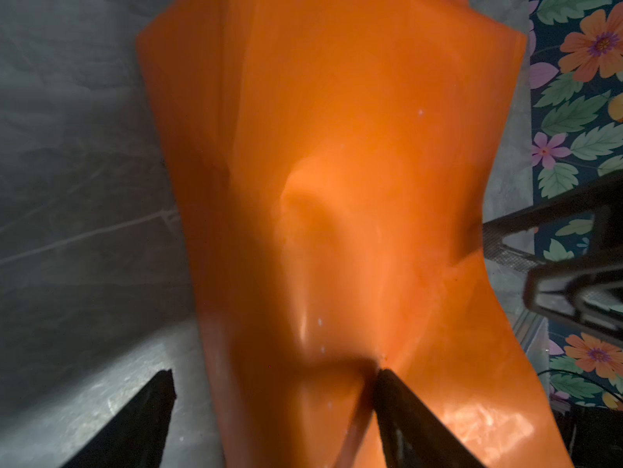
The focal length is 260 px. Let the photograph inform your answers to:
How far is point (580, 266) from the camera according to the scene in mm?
105

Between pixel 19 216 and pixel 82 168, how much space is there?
1.01 inches

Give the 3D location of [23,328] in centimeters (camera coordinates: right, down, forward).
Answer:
(-10.5, 3.2, 8.0)

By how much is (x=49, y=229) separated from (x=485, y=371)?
0.184 metres

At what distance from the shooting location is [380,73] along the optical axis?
0.246ft

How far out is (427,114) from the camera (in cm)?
8.9

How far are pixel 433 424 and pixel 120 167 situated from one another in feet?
0.440

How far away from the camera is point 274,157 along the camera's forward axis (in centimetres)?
5.9

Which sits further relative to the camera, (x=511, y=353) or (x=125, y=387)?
(x=511, y=353)

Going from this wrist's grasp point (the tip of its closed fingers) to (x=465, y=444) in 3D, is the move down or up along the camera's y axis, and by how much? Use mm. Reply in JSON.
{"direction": "down", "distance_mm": 29}

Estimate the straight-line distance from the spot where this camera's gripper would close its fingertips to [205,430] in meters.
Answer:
0.070

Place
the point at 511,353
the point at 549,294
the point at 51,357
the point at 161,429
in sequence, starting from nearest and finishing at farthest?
the point at 161,429
the point at 51,357
the point at 549,294
the point at 511,353

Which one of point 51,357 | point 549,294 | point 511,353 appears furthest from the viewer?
point 511,353

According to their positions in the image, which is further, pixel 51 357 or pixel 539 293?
pixel 539 293

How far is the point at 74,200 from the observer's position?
0.088 meters

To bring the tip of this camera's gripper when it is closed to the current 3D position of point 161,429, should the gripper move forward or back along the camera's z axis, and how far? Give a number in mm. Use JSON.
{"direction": "back", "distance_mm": 31}

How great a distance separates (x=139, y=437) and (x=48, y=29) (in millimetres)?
130

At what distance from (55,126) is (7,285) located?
0.184ft

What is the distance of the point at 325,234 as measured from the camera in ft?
0.229

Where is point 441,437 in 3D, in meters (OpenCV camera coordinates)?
(0.031, 0.047, 0.068)

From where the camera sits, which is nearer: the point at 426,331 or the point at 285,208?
the point at 285,208

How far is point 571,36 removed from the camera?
1.550ft

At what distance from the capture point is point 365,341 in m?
0.087

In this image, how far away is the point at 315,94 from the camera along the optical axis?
63 mm

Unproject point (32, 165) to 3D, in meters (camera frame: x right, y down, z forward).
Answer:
(-0.100, -0.023, 0.080)

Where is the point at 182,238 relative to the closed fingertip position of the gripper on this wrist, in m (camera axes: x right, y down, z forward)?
(-0.047, -0.050, 0.023)

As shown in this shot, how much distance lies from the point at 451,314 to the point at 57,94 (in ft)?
0.576
